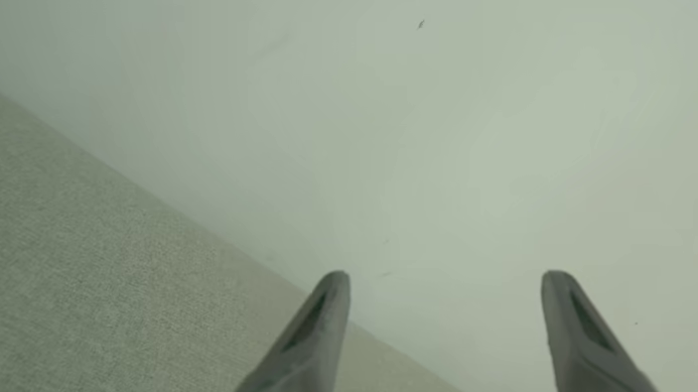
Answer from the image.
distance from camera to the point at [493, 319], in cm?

65.0

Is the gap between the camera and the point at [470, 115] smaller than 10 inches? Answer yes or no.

No.

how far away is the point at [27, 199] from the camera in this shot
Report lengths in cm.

28.1

